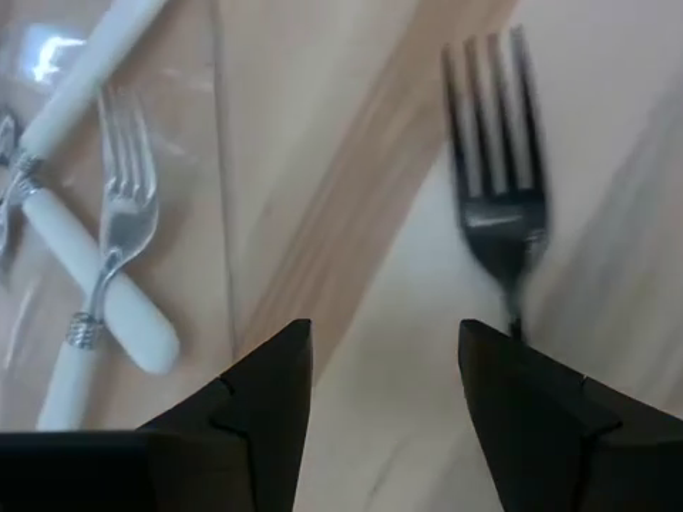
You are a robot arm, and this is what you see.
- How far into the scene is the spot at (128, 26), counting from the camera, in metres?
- Approx. 0.17 m
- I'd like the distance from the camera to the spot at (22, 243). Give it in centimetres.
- Approx. 19 cm
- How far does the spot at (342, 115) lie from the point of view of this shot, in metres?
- Approx. 0.15 m
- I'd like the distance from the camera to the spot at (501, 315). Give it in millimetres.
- Approx. 127 mm
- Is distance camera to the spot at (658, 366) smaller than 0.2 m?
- Yep
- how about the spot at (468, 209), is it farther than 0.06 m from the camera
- Yep
